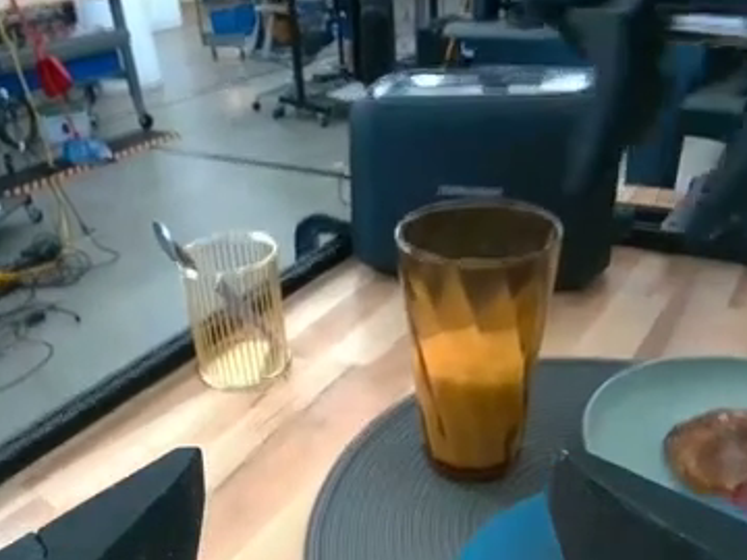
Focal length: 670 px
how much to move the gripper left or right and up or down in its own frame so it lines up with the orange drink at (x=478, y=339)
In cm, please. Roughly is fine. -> The in-plane displacement from the gripper axis to the orange drink at (x=478, y=339) amounts to 8 centimeters to the right and 6 centimeters down.
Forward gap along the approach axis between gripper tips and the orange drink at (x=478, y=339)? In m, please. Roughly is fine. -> Looks like 0.25 meters.
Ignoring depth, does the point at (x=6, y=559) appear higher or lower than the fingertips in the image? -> The point at (x=6, y=559) is lower in the image.
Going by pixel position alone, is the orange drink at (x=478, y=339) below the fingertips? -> No.
